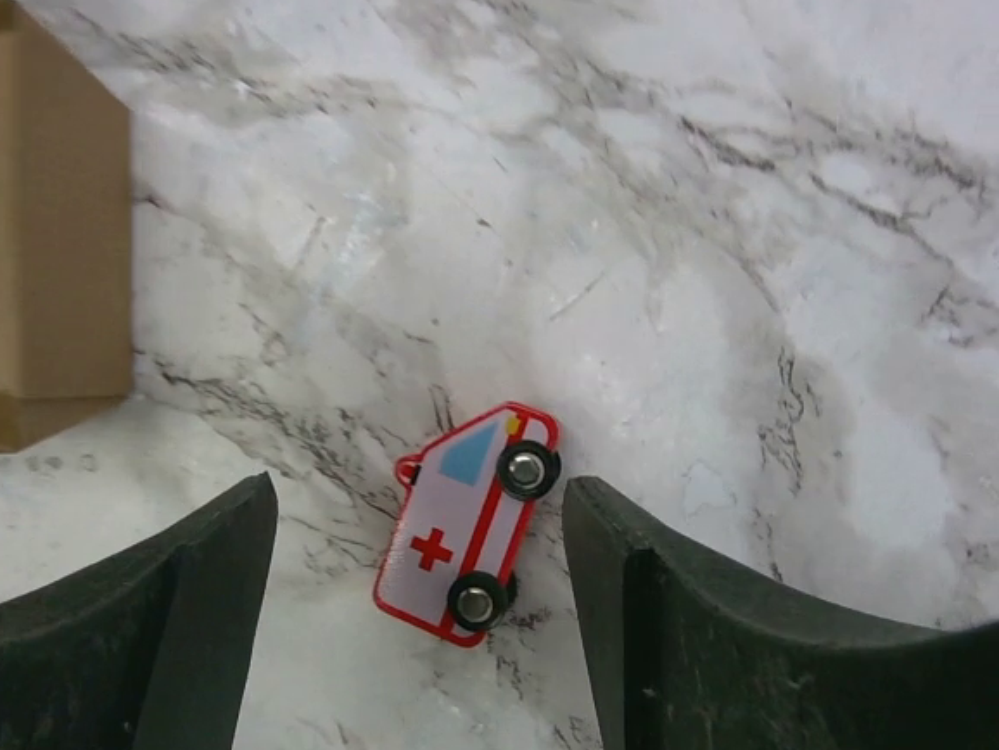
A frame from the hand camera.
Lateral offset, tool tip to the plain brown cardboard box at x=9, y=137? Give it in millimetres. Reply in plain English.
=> Laterally, the plain brown cardboard box at x=9, y=137 lies away from the gripper tips by 99 millimetres left.
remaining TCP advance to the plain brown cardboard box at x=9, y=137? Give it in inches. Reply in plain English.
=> The fingertips would come level with the plain brown cardboard box at x=9, y=137 after a forward move of 2.9 inches.
